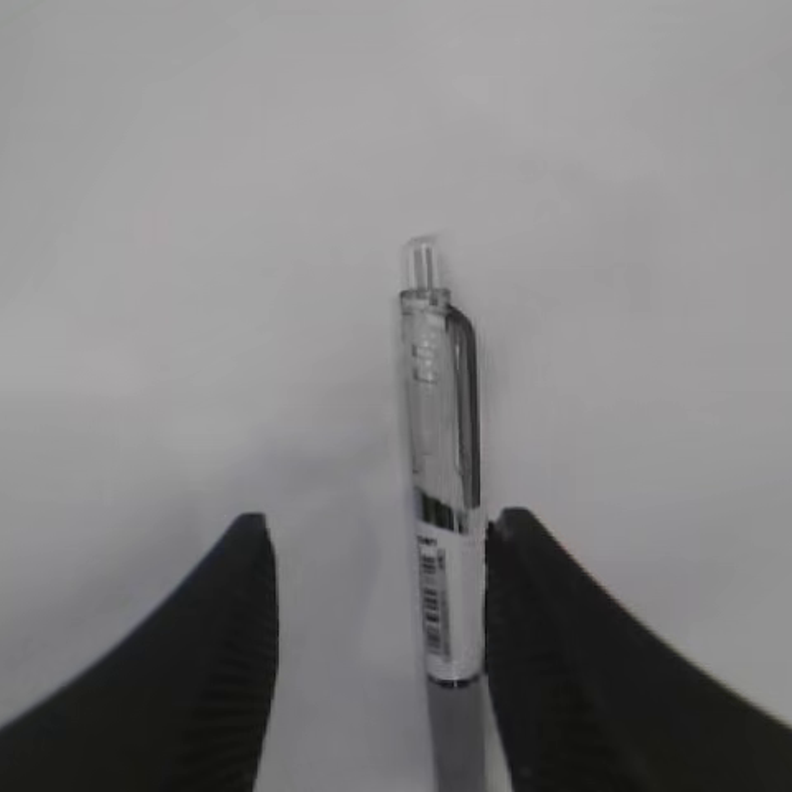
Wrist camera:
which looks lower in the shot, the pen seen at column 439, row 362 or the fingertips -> The fingertips.
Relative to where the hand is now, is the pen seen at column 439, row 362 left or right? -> Right.
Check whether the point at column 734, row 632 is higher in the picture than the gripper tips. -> No.
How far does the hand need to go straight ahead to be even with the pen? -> 2.5 inches.
